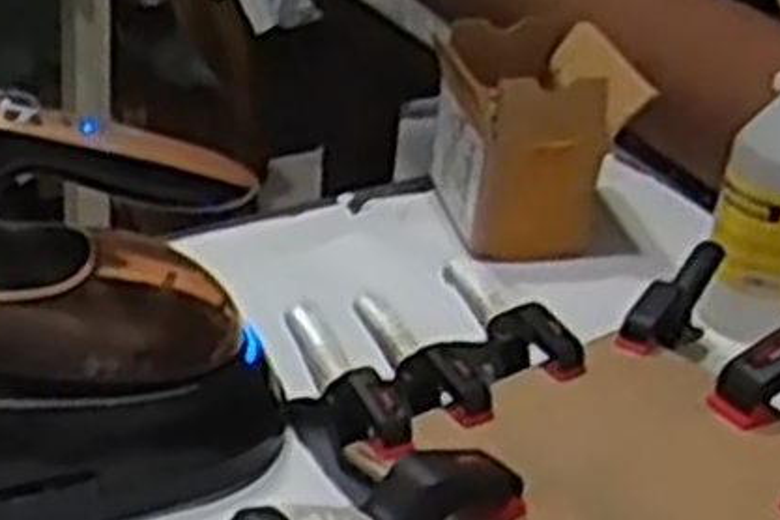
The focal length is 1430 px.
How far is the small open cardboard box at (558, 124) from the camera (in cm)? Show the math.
Edges: (546, 16), (546, 260)
Real size ≈ 17.4 cm
Size in the image = 260 − 16 = 244 px
Depth = focal length × real size ÷ size in the image = 1430 × 17.4 ÷ 244 = 102.0 cm
